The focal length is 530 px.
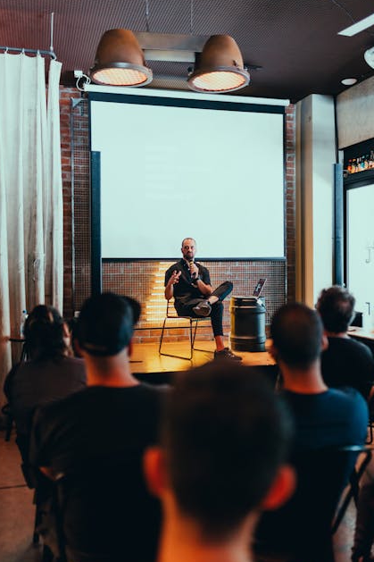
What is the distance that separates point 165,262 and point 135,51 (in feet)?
9.85

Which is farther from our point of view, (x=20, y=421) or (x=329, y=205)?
(x=329, y=205)

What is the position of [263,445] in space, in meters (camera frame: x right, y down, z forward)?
(0.10, 0.21, 0.66)

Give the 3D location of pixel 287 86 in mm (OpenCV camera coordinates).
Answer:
(1154, -2227, 6003)

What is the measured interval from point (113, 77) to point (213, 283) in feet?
10.4

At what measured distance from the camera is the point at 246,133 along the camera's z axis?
6237mm

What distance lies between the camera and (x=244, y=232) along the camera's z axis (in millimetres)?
6264

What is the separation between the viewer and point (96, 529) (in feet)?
4.63

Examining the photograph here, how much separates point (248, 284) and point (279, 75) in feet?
7.79

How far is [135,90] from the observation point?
5.85 metres

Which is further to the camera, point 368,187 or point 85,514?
point 368,187

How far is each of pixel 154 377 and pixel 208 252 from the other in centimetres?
204

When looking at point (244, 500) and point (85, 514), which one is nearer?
point (244, 500)

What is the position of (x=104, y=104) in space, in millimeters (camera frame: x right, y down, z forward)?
(-905, -1938, 5789)

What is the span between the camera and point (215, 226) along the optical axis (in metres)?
6.18

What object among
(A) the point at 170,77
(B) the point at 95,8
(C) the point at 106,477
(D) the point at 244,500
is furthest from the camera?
(A) the point at 170,77

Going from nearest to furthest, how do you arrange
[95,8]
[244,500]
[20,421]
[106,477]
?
[244,500] < [106,477] < [20,421] < [95,8]

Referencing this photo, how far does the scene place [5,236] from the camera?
4.08 metres

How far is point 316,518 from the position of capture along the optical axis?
146 centimetres

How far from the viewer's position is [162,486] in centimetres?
72

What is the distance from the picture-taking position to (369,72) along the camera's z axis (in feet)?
18.3

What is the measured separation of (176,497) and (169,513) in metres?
0.05

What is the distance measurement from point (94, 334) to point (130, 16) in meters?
3.62
